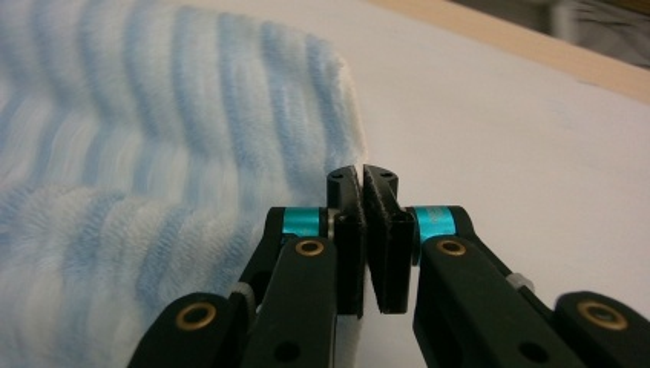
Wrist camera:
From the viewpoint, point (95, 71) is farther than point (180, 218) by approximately 2.8 cm.
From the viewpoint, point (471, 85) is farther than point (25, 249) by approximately 8.8 cm.
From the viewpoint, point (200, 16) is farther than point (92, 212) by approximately 4.4 cm.
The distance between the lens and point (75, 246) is 8.9 cm.
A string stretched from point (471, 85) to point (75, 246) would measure 18.3 cm.
